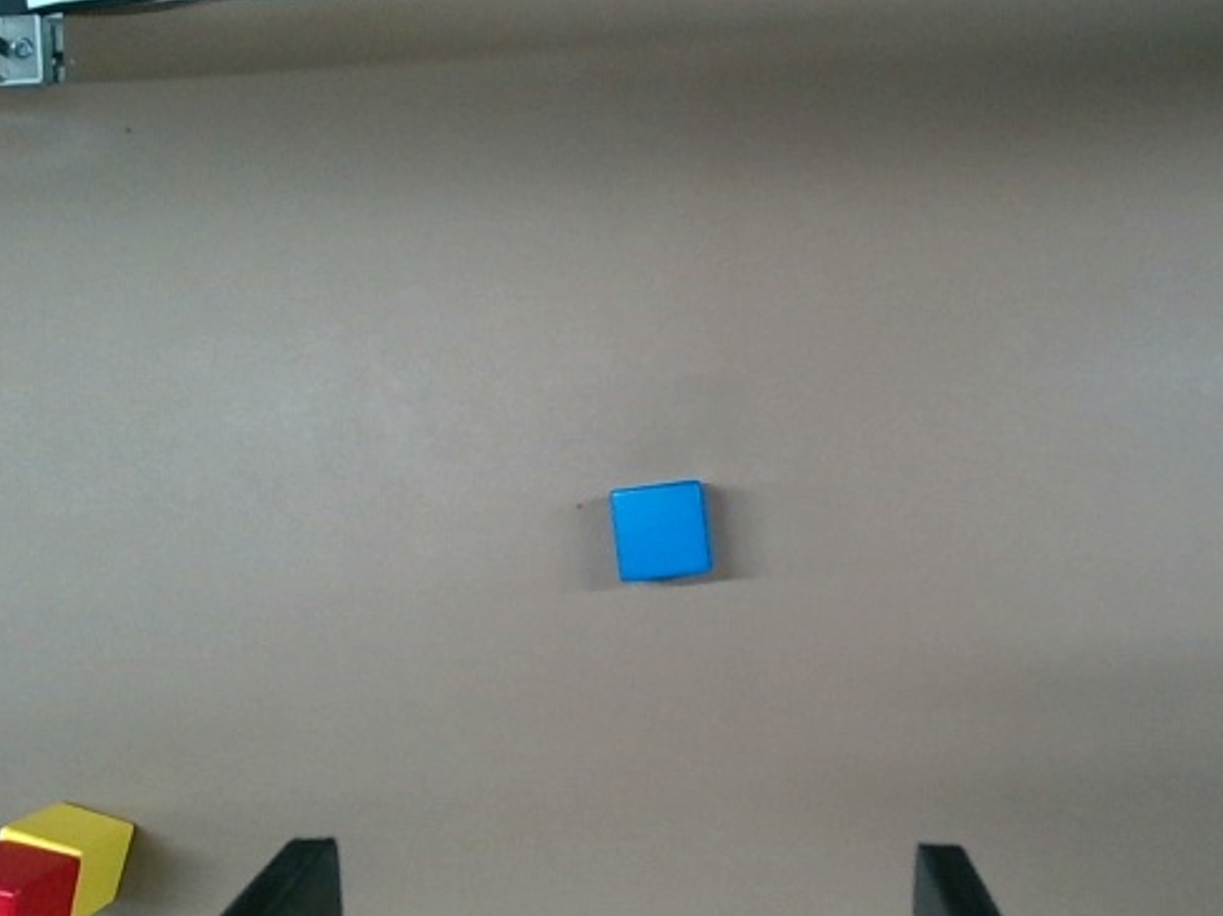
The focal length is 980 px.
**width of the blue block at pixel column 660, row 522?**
2.0 inches

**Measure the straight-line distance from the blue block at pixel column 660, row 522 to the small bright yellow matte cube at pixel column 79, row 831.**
15.2 inches

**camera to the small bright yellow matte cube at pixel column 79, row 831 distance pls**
22.0 inches

